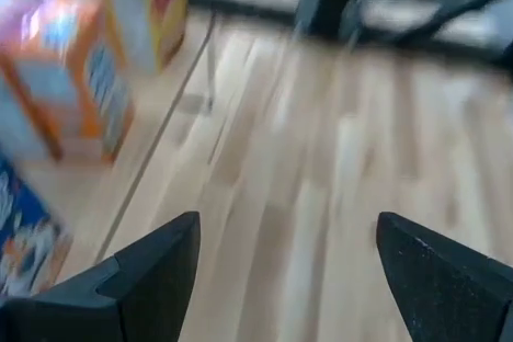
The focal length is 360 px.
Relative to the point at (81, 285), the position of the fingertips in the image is higher.
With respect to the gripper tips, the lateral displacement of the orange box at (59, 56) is 13.8 cm to the left.
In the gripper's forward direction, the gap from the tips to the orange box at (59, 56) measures 13.7 cm.
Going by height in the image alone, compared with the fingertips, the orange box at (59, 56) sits higher.
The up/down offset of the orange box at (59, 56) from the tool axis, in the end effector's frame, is 4.5 cm up.
